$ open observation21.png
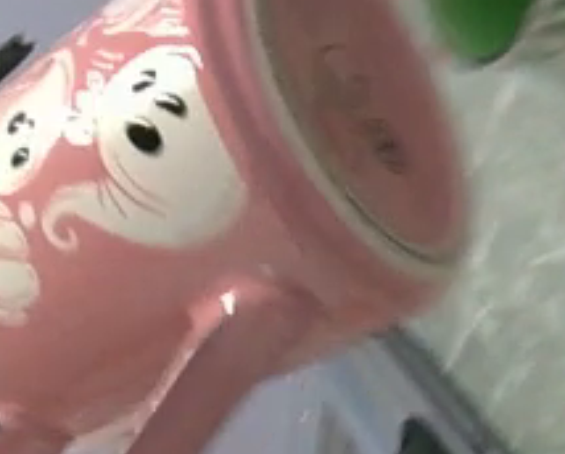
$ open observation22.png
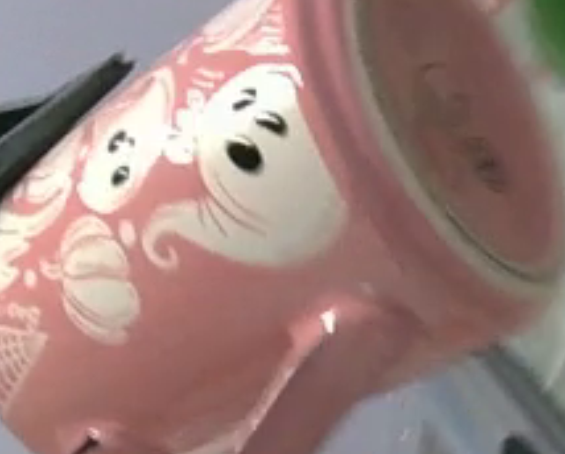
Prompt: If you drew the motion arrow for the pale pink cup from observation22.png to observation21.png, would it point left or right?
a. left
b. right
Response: a

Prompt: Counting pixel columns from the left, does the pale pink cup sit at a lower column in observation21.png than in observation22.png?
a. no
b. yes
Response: b

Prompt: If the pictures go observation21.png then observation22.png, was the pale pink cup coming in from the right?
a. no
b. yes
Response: a

